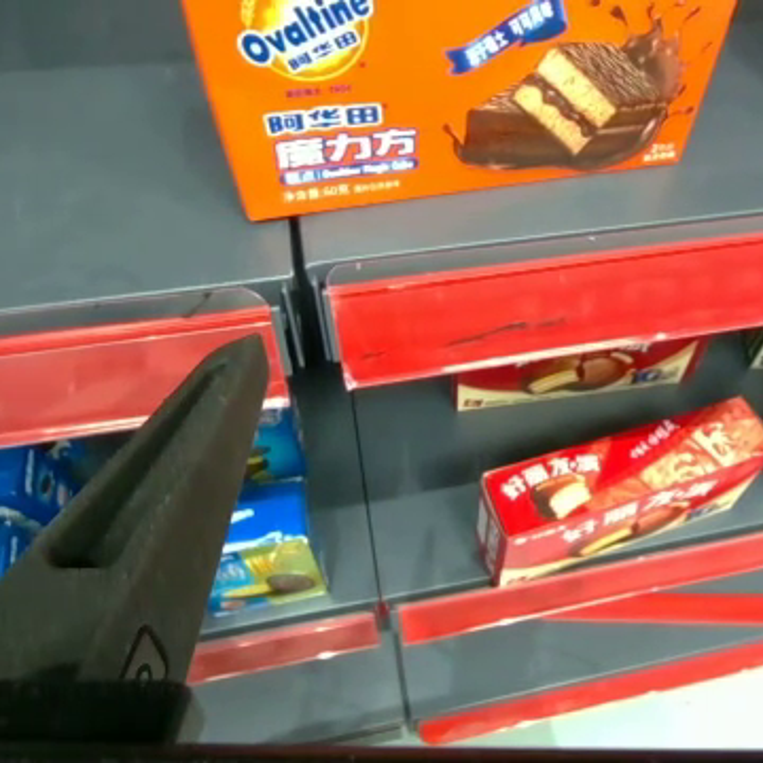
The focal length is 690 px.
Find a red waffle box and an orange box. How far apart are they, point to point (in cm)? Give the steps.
Red waffle box: pixel (611, 490), depth: about 53.8 cm
Orange box: pixel (391, 98), depth: about 22.9 cm
Gap across the image: about 22.1 cm
Depth gap = 53.8 - 22.9 = 30.9 cm
Straight-line distance = sqrt(gap across the image^2 + depth gap^2) = sqrt(22.1^2 + 30.9^2) = 38.0 cm
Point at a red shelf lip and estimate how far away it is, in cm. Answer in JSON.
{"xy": [696, 287], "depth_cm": 27.6}
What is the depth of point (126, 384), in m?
0.242
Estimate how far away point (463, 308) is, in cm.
25.9
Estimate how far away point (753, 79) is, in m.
0.320
